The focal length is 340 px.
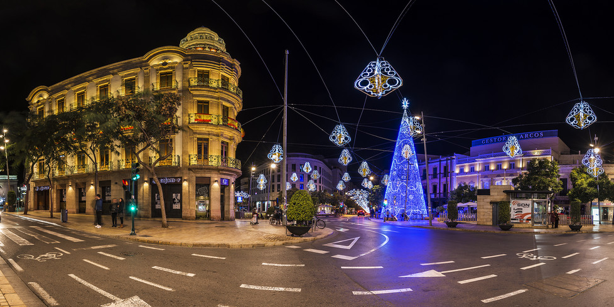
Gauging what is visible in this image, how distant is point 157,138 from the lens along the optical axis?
22.1 metres

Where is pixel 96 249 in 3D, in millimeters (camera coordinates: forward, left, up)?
(12982, 7839, -3604)

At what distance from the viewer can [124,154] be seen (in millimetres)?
34378

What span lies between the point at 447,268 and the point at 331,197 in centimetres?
6926

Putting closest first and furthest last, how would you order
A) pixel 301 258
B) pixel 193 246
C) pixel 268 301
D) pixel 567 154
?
1. pixel 268 301
2. pixel 301 258
3. pixel 193 246
4. pixel 567 154

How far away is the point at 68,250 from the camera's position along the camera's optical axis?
12.6 metres

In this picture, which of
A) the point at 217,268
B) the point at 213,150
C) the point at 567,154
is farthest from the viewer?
the point at 567,154

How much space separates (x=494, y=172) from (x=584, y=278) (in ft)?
201

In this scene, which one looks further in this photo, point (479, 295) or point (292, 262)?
point (292, 262)

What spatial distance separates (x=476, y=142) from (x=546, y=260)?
65172 mm

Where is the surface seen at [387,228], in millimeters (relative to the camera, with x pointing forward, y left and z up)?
(27563, -6609, -6160)

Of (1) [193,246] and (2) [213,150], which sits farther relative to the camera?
(2) [213,150]

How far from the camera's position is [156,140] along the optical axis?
22375 mm

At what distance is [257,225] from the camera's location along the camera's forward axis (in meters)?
26.3

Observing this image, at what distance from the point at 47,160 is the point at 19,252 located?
24555 mm

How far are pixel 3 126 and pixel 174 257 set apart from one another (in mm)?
34251

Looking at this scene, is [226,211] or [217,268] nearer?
[217,268]

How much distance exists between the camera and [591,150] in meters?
33.3

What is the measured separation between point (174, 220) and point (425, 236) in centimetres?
2173

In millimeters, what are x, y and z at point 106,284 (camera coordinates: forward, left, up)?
(7720, 4463, -2918)

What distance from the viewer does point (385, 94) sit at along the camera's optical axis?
1260 cm

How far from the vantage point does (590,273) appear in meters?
9.29

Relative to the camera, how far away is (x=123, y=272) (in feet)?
29.6
